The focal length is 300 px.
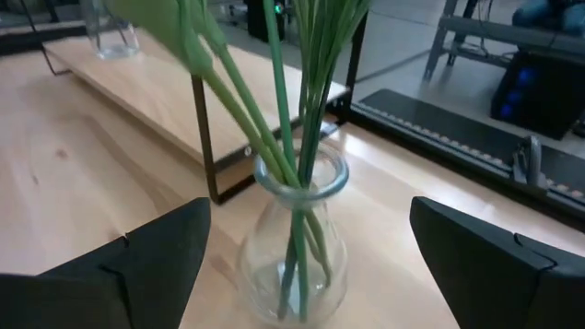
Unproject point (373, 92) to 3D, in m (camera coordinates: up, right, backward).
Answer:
(0.572, 0.643, -2.370)

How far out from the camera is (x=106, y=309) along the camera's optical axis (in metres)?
0.054

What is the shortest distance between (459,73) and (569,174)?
4.762 ft

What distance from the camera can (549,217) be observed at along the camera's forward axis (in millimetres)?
260

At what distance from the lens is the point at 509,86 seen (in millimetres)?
2009

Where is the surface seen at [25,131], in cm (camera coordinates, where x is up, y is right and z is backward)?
(3.7, -29.9, -32.8)

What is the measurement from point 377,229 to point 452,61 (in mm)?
3331

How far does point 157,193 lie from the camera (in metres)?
0.262

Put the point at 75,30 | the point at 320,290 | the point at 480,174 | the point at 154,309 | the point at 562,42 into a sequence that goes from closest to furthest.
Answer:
the point at 154,309, the point at 320,290, the point at 480,174, the point at 75,30, the point at 562,42

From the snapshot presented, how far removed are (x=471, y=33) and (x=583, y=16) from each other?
61.9 centimetres

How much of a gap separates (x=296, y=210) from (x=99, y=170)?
23.5 cm

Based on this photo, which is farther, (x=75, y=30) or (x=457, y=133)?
(x=457, y=133)

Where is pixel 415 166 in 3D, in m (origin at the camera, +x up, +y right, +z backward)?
(-0.002, 0.128, -0.311)

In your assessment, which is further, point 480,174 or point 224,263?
point 480,174

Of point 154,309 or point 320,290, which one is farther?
point 320,290

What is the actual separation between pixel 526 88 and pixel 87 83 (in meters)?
2.418

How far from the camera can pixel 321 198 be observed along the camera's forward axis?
131 millimetres

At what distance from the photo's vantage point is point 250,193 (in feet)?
0.879

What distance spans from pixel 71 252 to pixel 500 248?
0.826 ft

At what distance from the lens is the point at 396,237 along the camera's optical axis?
0.773ft

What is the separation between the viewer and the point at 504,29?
1.962 m

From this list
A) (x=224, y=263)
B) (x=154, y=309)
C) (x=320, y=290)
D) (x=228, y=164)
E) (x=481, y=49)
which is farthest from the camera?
(x=481, y=49)

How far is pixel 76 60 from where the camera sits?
387 millimetres
